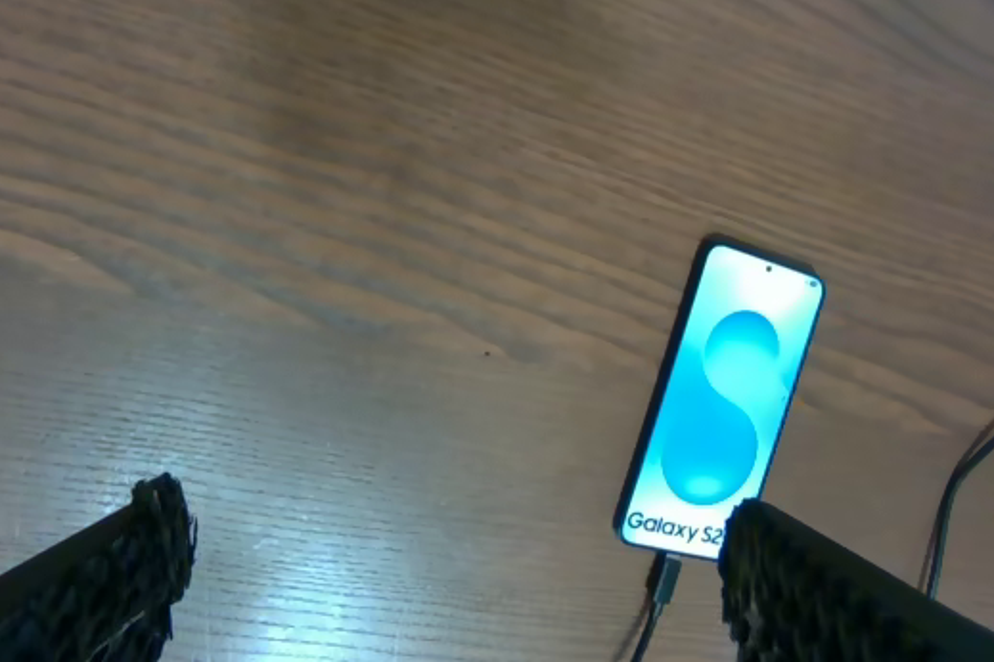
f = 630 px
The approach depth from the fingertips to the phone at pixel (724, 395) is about 194 mm.
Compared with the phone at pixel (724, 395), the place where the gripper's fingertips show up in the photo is lower.
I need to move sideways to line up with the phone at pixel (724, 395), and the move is 136 mm right.
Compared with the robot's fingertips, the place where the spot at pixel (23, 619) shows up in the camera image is lower.
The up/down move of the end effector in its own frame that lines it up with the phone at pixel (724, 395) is 100 mm down.
